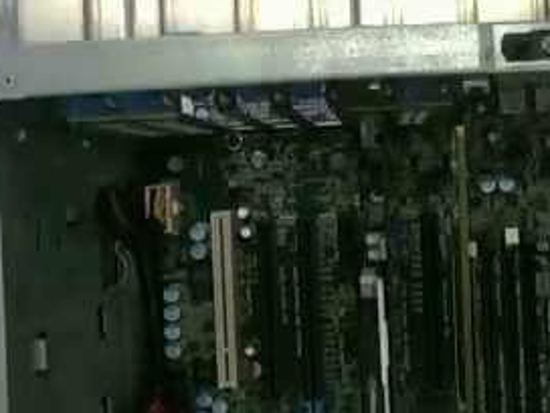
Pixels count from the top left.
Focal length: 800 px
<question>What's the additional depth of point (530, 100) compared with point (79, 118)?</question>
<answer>6.6 cm</answer>
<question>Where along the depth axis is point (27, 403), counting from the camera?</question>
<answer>29.0 cm</answer>
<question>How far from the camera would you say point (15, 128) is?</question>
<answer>28.4 cm</answer>
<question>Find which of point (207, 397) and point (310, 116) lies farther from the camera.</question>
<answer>Point (207, 397)</answer>
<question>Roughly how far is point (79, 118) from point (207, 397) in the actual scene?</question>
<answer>16.3 cm</answer>
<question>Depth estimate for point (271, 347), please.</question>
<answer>40.7 cm</answer>
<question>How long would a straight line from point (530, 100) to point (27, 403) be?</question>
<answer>25.3 cm</answer>
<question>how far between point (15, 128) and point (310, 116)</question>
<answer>11.7 cm</answer>
